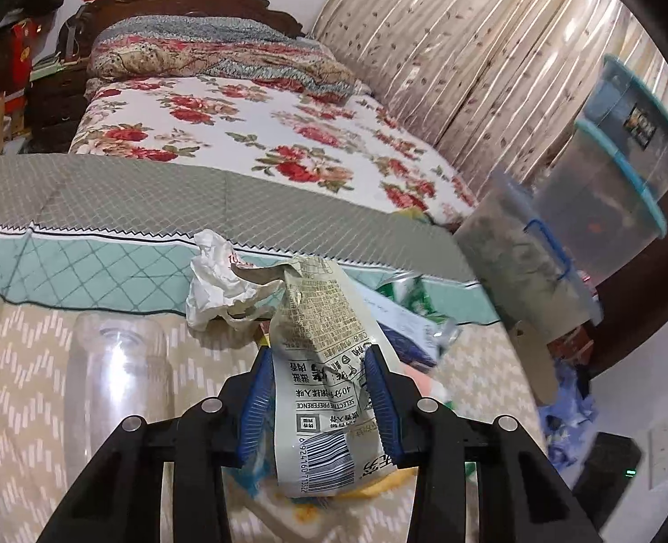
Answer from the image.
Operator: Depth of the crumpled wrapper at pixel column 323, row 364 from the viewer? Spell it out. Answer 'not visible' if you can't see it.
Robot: Twelve centimetres
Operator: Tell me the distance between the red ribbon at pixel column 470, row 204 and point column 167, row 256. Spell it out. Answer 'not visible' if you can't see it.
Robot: not visible
